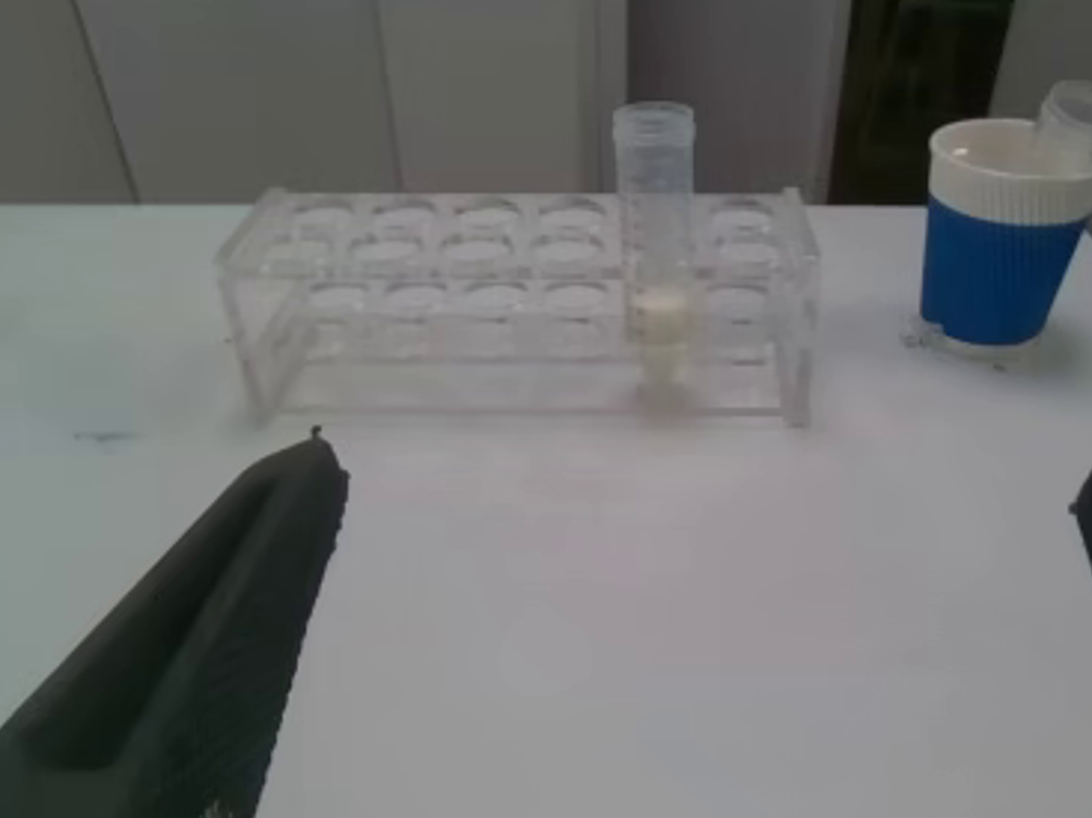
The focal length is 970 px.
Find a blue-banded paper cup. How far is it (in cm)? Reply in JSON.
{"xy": [1010, 212], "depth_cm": 40.6}
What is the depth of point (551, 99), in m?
1.078
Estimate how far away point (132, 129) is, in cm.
134.5
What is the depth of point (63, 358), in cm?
46.0
